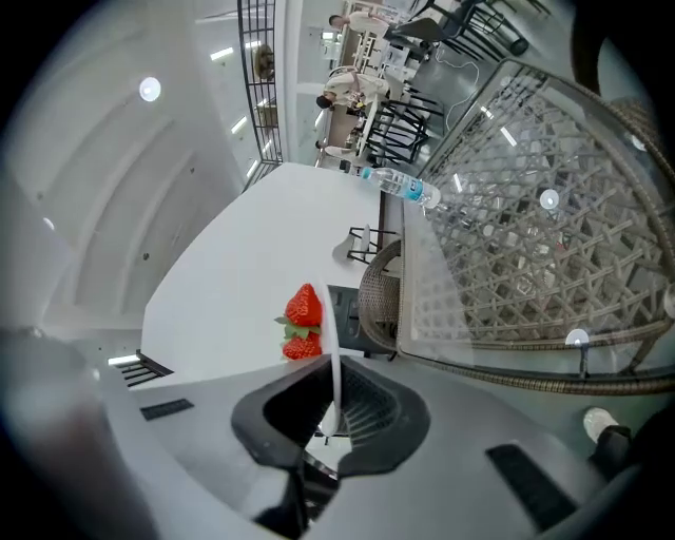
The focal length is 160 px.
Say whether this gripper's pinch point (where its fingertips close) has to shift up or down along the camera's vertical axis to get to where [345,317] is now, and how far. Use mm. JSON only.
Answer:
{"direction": "down", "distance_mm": 317}

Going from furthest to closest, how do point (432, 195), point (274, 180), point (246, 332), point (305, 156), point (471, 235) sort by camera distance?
1. point (305, 156)
2. point (274, 180)
3. point (246, 332)
4. point (432, 195)
5. point (471, 235)

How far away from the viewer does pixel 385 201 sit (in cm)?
268.1

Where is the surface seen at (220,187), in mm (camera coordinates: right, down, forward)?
(-4217, -3137, 4560)

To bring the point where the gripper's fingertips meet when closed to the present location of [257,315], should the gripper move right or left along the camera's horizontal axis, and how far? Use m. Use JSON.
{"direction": "left", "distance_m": 0.987}

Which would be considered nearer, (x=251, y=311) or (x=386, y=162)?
(x=251, y=311)

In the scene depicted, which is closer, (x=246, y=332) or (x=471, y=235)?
(x=471, y=235)

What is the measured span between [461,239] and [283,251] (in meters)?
2.079

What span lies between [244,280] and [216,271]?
17.26 inches

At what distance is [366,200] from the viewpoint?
8.565 ft

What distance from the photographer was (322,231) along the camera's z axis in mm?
2278

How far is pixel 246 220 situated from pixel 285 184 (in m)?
0.924

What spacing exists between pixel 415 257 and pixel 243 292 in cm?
203.7

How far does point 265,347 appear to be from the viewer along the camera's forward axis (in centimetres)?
174.1

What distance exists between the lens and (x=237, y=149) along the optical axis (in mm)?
4179

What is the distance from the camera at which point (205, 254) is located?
1.883 metres

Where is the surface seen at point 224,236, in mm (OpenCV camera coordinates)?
(-1659, -546, 2002)

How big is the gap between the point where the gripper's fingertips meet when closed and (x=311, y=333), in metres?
0.024

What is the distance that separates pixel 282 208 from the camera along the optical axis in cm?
227.6

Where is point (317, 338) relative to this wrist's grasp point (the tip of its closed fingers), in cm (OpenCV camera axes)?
(-1.0, -0.1, 1.8)

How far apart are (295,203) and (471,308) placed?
258.4 cm

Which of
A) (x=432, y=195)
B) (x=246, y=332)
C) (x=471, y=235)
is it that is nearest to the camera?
(x=471, y=235)

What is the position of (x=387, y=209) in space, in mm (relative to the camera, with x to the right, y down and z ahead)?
(835, -1100, 2527)

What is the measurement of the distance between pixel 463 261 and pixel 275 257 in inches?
82.39

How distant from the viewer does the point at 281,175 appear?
2.464 meters

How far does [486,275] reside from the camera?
222mm

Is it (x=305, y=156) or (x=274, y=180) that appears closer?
(x=274, y=180)
